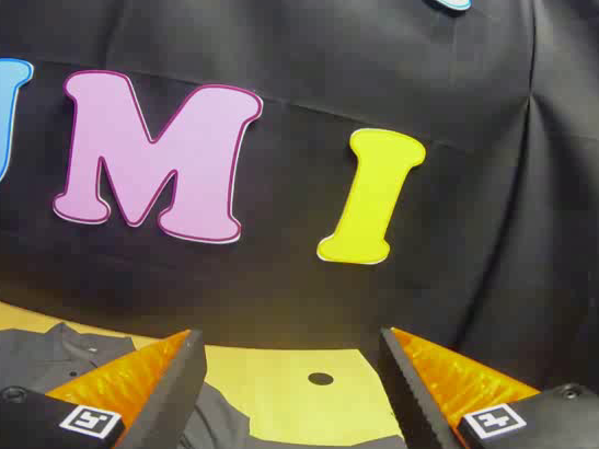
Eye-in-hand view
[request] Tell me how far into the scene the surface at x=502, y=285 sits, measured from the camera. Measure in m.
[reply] About 0.704 meters
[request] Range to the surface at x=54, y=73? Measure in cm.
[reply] About 47.6 centimeters
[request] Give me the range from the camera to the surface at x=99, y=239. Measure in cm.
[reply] About 59.9 centimeters
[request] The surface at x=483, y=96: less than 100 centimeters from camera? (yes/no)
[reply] Yes
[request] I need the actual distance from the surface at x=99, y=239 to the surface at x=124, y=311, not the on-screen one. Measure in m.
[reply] About 0.206 meters
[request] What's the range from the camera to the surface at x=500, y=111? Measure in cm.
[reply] About 69.3 centimeters
